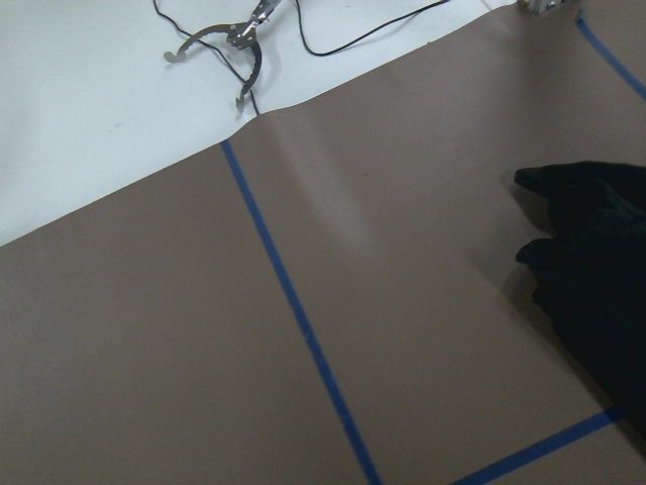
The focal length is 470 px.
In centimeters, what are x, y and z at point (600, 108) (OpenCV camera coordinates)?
(26.9, -13.3, 45.5)

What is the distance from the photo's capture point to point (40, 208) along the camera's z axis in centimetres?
65.9

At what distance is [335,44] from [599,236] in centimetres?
46.0

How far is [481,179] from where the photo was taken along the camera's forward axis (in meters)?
0.450

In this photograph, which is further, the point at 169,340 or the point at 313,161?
the point at 313,161

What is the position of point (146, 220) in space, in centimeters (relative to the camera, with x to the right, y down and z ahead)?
(-18.8, -2.6, 50.0)

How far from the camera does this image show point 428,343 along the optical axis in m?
0.403

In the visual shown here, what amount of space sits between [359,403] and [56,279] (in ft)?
1.122

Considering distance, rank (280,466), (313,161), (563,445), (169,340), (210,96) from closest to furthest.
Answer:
(563,445)
(280,466)
(169,340)
(313,161)
(210,96)

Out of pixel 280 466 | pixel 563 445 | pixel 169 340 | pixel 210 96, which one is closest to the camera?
pixel 563 445

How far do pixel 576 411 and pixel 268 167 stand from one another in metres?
0.357

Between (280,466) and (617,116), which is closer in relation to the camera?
(280,466)

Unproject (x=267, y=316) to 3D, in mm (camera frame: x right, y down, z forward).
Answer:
(-52, 67, 438)

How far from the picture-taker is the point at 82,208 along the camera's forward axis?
0.521m

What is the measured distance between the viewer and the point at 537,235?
42.1cm

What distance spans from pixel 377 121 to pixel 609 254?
9.85 inches

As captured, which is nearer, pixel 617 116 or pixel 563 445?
pixel 563 445

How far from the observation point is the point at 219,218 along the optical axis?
0.485 meters

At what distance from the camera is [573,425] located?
361 mm

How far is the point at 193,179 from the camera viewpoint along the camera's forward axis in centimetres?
50.8

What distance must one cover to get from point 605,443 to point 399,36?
0.556 meters

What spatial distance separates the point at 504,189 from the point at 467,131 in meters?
0.072

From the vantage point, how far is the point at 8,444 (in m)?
0.437
